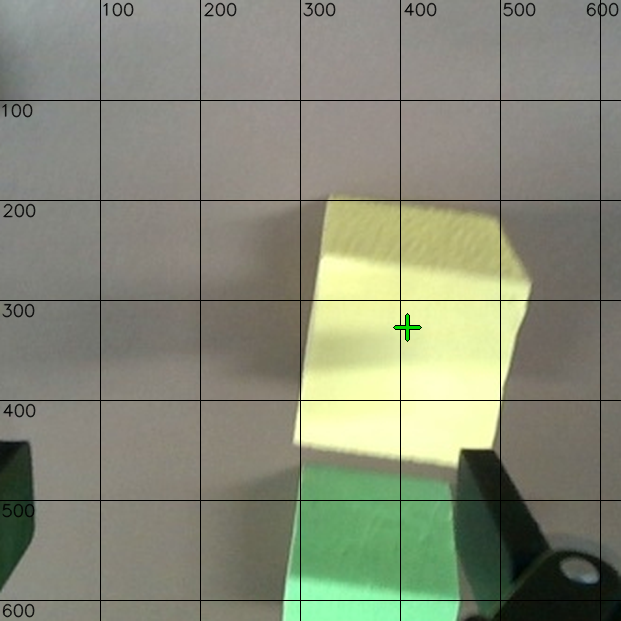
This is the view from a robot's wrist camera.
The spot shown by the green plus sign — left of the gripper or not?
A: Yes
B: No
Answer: B
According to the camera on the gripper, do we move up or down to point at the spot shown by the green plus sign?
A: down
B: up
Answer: B
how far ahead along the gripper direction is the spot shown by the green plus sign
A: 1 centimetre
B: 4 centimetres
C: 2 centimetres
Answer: B
